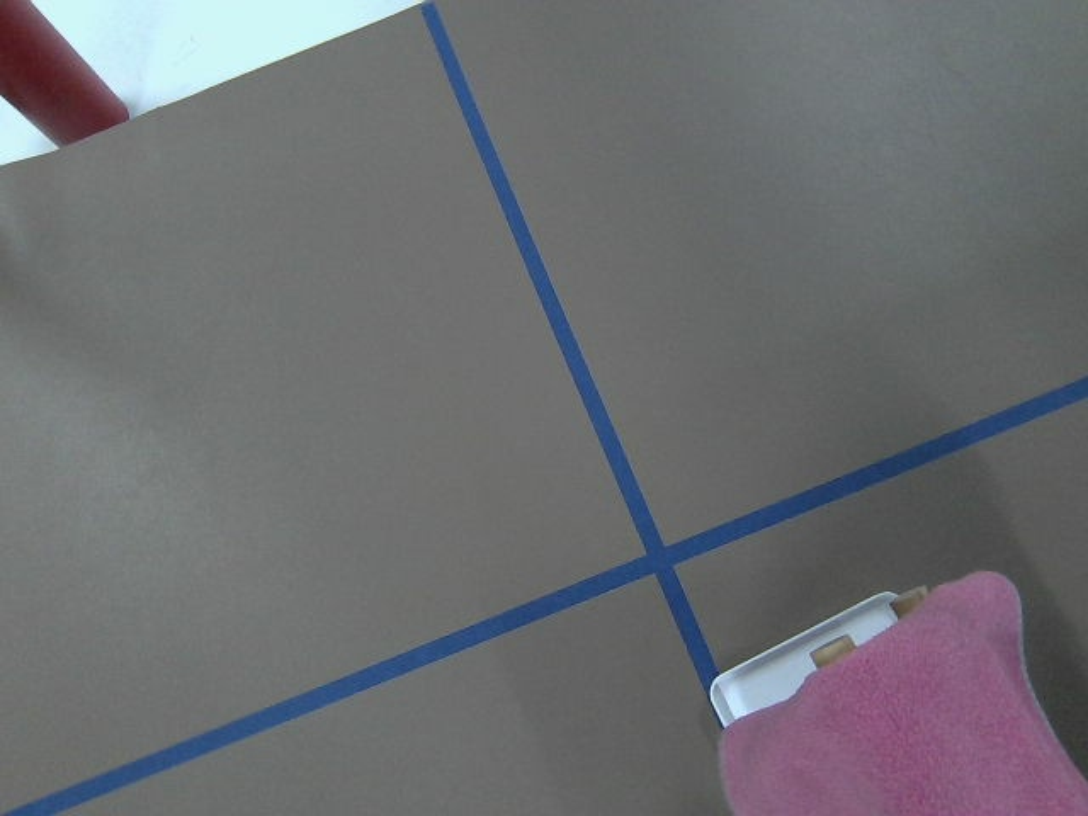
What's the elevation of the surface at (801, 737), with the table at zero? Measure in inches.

About 4.8 inches

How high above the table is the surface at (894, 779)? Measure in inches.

About 5.2 inches

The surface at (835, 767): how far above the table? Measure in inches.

About 4.9 inches

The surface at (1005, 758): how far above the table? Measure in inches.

About 5.0 inches

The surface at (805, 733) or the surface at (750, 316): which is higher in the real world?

The surface at (805, 733)

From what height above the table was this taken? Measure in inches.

About 16.4 inches

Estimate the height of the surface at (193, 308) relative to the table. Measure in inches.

About 0.0 inches

